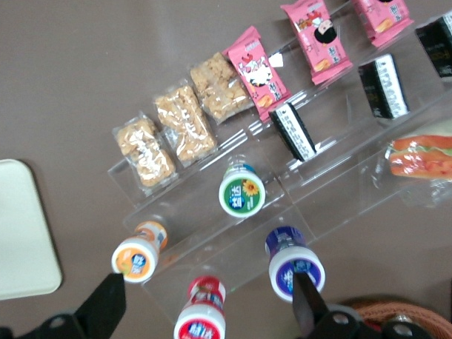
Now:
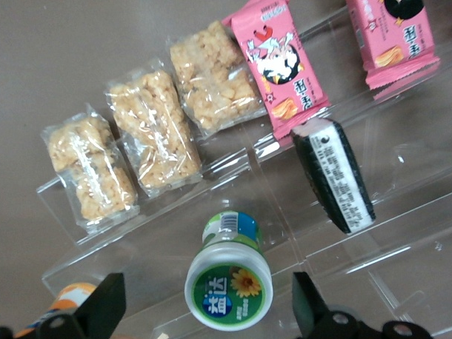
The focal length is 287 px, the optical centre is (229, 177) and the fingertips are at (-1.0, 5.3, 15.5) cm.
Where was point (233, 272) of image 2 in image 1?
[243, 182]
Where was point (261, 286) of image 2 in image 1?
[258, 188]
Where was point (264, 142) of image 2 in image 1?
[255, 124]
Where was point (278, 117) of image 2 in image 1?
[261, 106]
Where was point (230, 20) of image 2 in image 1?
[227, 52]
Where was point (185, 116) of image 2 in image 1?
[204, 112]
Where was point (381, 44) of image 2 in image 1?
[316, 58]
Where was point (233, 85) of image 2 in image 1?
[232, 90]
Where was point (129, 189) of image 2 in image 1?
[170, 163]
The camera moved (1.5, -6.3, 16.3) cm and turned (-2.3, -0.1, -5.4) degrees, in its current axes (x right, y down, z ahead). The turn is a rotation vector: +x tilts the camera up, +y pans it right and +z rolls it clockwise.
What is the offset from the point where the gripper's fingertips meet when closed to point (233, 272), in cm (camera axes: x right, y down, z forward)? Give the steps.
In image 1: (243, 182)
Lens distortion: small
Without the rotation = (243, 182) rotated by (2.3, 0.1, 5.4) degrees = (244, 172)
Disparity in y = 172 − 272 = -100 px
Pixels from centre = 172 − 177 = -5 px
Depth = (focal length × move down − pixels from centre × move ahead) ÷ disparity = (287 × (-6.3) − (-5) × 16.3) ÷ (-100) = (-1808.1 − (-81.5)) ÷ (-100) = -1726.6 ÷ (-100) = 17.3 cm
Right of the camera = (x − centre x) × depth ÷ focal length = (233 − 229) × 17.3 ÷ 287 = 0.2 cm
Down from the camera = (y − centre y) × depth ÷ focal length = (272 − 177) × 17.3 ÷ 287 = 5.7 cm
From the fingertips = (right, down, depth) − fingertips = (0.2, 5.7, 17.3) − (-1.0, 5.3, 15.5) = (1.2, 0.4, 1.8) cm
Between the fingers? no
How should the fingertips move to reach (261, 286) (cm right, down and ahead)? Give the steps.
In image 1: (258, 188)
Lens distortion: small
Without the rotation = (258, 188) rotated by (2.3, 0.1, 5.4) degrees = (258, 179)
Disparity in y = 179 − 286 = -107 px
Pixels from centre = 179 − 177 = 2 px
Depth = (focal length × move down − pixels from centre × move ahead) ÷ disparity = (287 × (-6.3) − 2 × 16.3) ÷ (-107) = (-1808.1 − 32.6) ÷ (-107) = -1840.7 ÷ (-107) = 17.2 cm
Right of the camera = (x − centre x) × depth ÷ focal length = (261 − 229) × 17.2 ÷ 287 = 1.9 cm
Down from the camera = (y − centre y) × depth ÷ focal length = (286 − 177) × 17.2 ÷ 287 = 6.5 cm
From the fingertips = (right, down, depth) − fingertips = (1.9, 6.5, 17.2) − (-1.0, 5.3, 15.5) = (2.9, 1.2, 1.7) cm
Between the fingers? no
